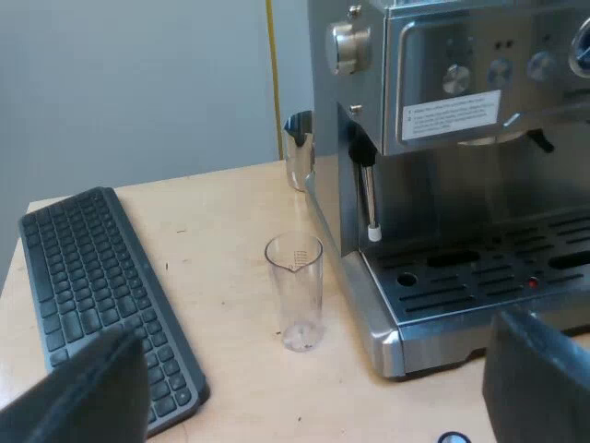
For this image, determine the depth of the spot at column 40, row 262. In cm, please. approximately 67.7 centimeters
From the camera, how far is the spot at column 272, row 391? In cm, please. approximately 51.9 centimeters
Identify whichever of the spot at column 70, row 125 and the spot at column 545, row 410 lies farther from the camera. the spot at column 70, row 125
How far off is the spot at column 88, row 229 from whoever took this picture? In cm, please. approximately 71.9 centimeters
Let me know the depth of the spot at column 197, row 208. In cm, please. approximately 77.1 centimeters
